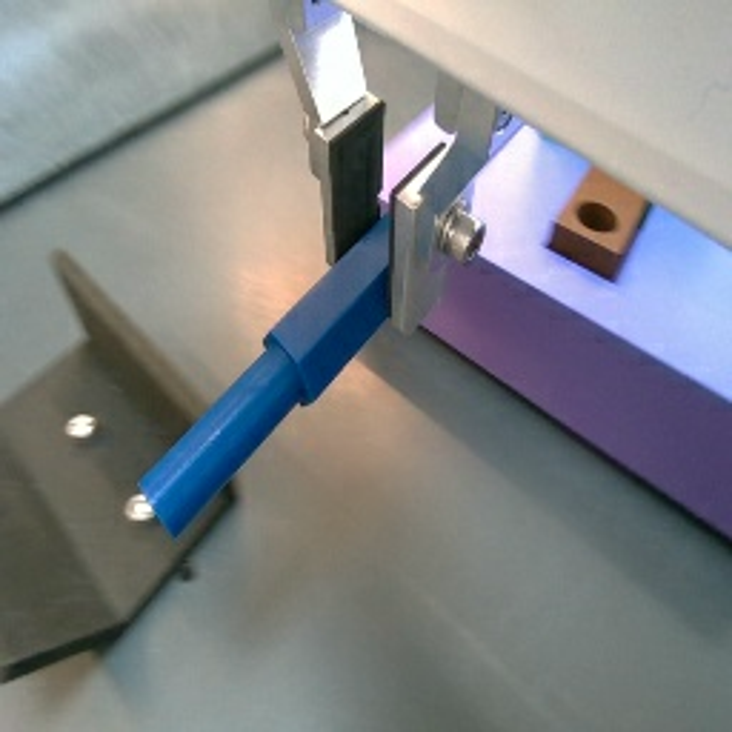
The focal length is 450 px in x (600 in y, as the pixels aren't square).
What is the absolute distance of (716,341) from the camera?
0.175 m

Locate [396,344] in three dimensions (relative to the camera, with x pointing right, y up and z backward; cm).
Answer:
(2.1, 0.9, -24.9)

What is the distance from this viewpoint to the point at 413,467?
0.687 feet

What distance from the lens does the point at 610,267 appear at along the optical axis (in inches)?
7.54

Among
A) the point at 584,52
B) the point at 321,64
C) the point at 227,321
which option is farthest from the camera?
the point at 227,321

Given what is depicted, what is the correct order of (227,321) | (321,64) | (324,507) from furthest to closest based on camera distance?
(227,321), (324,507), (321,64)

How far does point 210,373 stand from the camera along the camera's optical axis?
0.785 feet

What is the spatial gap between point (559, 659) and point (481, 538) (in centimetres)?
4.3

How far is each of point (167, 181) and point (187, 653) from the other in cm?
26.4

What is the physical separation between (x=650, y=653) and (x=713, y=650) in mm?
24

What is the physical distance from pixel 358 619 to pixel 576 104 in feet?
0.504

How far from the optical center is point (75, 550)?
18.1 centimetres

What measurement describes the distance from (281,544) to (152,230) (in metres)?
0.204

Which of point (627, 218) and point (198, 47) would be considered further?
point (198, 47)

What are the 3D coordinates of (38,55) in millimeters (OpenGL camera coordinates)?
(-242, 176, -335)

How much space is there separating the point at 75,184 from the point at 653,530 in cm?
40.4

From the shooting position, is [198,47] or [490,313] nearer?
[490,313]

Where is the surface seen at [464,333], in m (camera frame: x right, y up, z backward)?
(0.055, 0.013, -0.231)

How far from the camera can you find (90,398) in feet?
0.729

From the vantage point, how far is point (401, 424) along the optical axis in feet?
0.728

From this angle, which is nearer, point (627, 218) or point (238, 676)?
point (238, 676)

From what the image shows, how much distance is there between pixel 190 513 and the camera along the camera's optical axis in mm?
116

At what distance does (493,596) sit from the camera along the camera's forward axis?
0.586ft
